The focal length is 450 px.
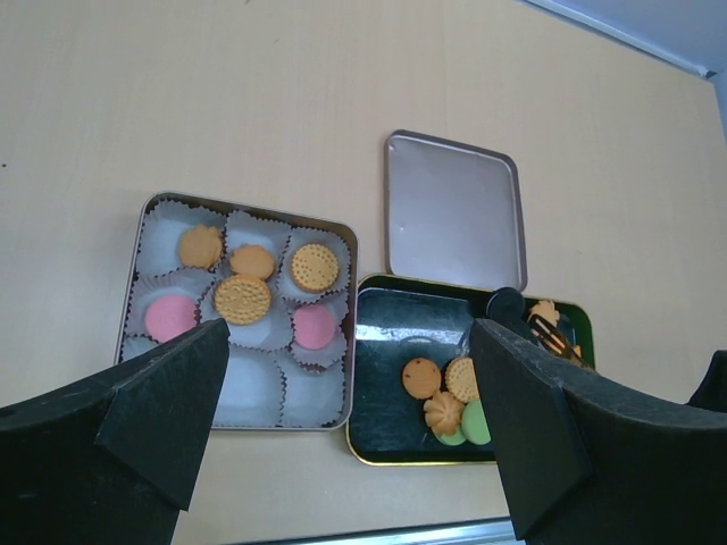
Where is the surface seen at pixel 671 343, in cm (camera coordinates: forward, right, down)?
(61.4, 42.7, 9.0)

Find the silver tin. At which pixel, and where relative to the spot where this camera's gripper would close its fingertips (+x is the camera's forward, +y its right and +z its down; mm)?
(245,211), offset (243, -101, -76)

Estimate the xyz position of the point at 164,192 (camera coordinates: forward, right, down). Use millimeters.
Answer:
(351, -161, -69)

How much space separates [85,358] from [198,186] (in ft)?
0.57

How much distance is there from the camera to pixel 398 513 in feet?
1.38

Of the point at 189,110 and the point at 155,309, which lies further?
the point at 189,110

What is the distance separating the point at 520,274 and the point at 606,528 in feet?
1.60

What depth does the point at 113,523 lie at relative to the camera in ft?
0.27

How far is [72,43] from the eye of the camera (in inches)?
15.69

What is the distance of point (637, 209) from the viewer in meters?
0.65

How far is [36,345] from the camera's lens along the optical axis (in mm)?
339

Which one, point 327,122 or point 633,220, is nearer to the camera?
point 327,122

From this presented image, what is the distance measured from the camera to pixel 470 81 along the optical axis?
580mm

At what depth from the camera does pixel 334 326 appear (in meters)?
0.41

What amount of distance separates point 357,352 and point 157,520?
0.34 meters

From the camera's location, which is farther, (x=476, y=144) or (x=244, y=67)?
(x=476, y=144)

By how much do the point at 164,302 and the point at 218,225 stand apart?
82 millimetres

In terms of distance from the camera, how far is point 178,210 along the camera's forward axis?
378mm
